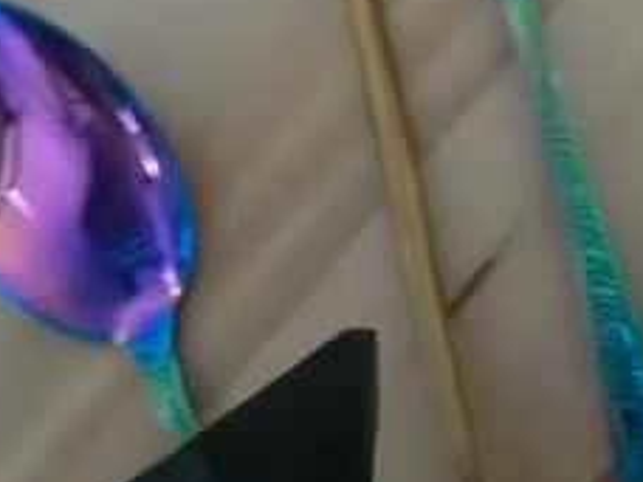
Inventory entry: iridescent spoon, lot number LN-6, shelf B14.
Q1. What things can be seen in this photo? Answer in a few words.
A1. A shiny spoon, a thin gold-brown stick, a blue-green handle, and a black gripper tip

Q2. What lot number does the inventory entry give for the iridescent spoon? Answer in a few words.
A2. Lot number LN-6

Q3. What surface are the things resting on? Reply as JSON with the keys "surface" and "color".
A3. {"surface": "wood-look tabletop", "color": "beige-brown"}

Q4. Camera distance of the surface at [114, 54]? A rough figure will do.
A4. 181 mm

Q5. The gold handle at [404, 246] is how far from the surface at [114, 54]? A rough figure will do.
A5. 70 mm

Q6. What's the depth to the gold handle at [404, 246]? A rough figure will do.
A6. 155 mm

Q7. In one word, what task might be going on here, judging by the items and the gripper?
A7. Sorting

